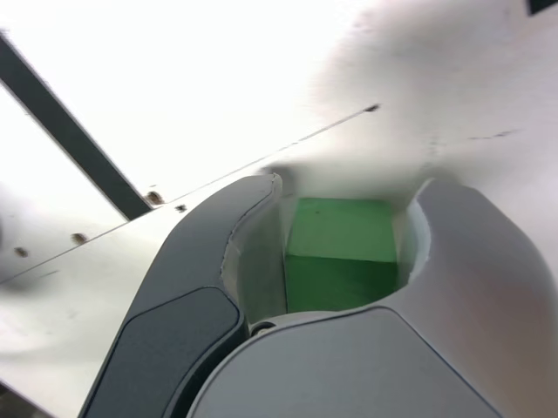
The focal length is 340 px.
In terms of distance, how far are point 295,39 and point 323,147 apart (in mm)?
42

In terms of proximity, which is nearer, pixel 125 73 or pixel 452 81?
pixel 452 81

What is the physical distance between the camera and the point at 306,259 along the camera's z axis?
0.388ft

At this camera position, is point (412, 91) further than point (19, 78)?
No

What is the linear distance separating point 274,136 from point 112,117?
0.07m

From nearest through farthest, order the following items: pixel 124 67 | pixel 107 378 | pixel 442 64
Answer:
pixel 107 378 → pixel 442 64 → pixel 124 67

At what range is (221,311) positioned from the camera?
6.9 cm

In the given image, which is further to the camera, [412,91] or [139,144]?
[139,144]

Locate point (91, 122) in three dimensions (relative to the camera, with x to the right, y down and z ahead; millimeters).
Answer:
(-85, -40, 154)

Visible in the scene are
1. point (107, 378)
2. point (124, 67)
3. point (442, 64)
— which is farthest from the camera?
point (124, 67)

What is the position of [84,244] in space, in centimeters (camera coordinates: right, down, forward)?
(-11.4, 2.1, 20.1)

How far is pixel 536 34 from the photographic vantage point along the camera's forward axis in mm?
107

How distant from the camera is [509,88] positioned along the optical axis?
0.381 ft

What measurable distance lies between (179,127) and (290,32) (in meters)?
0.06

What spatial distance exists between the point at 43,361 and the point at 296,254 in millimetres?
301

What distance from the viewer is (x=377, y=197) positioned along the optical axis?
0.483 feet

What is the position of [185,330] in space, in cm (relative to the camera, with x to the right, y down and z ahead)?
(-1.8, 2.4, 6.7)

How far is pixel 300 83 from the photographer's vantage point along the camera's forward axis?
5.04 inches

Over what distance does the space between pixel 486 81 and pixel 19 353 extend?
0.39 m

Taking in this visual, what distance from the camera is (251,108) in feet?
0.45

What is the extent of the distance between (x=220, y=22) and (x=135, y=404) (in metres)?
0.12

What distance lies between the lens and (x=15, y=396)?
35.9 centimetres

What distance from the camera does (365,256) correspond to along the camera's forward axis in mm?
115
